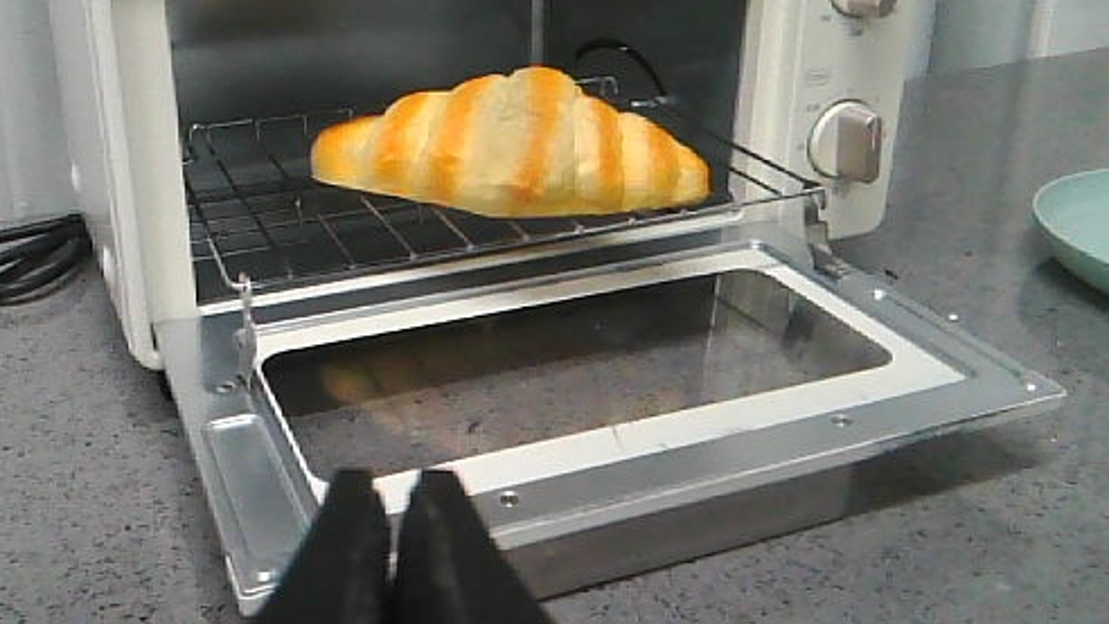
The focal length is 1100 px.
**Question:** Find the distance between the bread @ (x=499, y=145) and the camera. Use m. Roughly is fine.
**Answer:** The camera is 0.41 m from the bread @ (x=499, y=145).

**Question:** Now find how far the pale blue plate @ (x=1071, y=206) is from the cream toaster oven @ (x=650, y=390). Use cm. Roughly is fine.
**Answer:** Approximately 30 cm.

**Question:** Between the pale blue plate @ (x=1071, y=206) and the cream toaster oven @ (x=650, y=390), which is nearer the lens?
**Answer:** Looks like the cream toaster oven.

